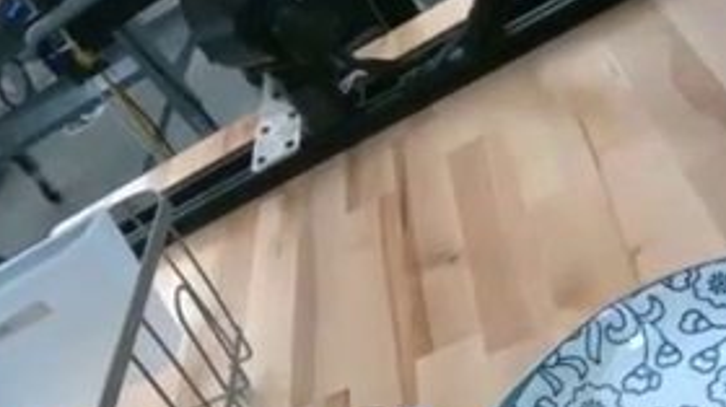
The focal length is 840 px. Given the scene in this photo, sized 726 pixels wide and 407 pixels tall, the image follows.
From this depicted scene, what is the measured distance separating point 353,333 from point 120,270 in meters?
0.15

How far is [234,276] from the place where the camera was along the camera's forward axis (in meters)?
0.67

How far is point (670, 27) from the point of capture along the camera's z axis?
60.8 centimetres

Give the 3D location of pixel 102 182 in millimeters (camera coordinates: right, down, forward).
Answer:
(-1022, -78, 3263)

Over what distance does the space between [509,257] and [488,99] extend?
189mm

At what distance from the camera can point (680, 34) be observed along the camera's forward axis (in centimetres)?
59.5

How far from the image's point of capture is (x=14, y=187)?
3.71 meters

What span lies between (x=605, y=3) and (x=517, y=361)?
0.34 m

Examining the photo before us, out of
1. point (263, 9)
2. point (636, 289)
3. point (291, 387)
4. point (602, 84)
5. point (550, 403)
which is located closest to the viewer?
point (550, 403)

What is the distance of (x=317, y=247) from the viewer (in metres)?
0.64

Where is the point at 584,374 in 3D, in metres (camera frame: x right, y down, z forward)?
(0.104, 0.081, 0.395)

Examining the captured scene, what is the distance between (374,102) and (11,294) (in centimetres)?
34.8

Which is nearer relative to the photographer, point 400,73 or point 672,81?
point 672,81

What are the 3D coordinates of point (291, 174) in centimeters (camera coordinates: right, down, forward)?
(-6.4, -2.4, 74.4)

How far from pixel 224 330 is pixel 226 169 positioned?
0.705ft

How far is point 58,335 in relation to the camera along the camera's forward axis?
0.51 metres

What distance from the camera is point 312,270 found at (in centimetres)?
61.8

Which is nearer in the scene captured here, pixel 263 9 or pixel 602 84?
pixel 602 84

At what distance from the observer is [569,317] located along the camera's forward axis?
45.0 cm

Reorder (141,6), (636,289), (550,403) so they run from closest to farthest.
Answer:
(550,403), (636,289), (141,6)

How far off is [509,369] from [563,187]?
0.14 meters

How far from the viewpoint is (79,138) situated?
3.74m

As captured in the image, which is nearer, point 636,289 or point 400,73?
point 636,289
